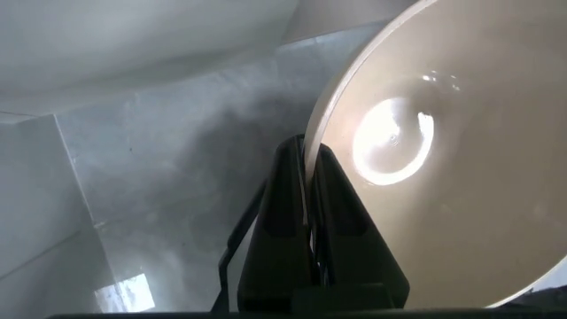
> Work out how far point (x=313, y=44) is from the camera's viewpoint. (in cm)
Around 63.7 centimetres
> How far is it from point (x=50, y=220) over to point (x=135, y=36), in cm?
Around 42.6 centimetres
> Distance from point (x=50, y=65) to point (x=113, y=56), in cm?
Around 5.1 centimetres
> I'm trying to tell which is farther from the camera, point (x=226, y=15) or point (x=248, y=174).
Point (x=248, y=174)
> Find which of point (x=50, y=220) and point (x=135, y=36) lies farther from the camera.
Point (x=50, y=220)
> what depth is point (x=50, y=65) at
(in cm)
Around 25.2 centimetres
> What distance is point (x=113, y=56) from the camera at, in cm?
Around 27.5 centimetres
